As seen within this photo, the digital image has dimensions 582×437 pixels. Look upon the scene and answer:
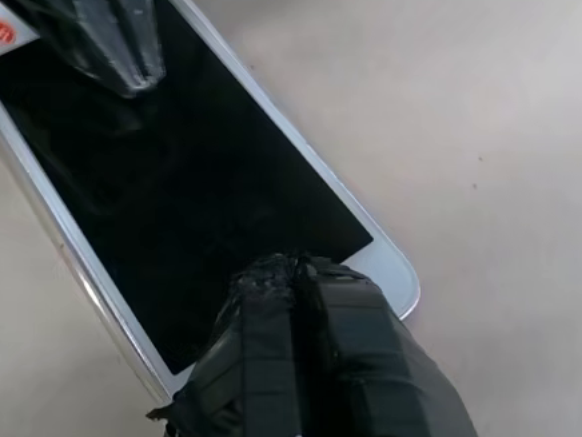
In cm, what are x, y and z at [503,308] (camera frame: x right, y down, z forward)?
(4.7, 2.0, 12.0)

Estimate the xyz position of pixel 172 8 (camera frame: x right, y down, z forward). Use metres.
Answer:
(-0.030, -0.054, 0.134)

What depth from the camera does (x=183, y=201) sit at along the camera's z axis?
0.11 meters

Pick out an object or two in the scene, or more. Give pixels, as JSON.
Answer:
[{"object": "clear plastic phone case", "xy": [108, 317]}]

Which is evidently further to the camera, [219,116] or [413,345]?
[219,116]

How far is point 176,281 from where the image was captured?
107mm

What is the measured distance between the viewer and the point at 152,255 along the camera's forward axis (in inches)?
4.27

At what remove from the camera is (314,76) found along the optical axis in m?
0.14

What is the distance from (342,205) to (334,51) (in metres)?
0.04

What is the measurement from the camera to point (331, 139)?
131 millimetres

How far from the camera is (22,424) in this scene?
0.320ft

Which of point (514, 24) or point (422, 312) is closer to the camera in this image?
point (422, 312)

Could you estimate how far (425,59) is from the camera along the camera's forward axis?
0.14m

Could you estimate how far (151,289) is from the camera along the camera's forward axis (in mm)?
106

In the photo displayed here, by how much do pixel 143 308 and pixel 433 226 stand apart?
0.07 meters

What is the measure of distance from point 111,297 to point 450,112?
9.5 cm

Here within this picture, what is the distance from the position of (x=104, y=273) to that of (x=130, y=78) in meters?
0.04

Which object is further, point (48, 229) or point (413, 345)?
point (48, 229)
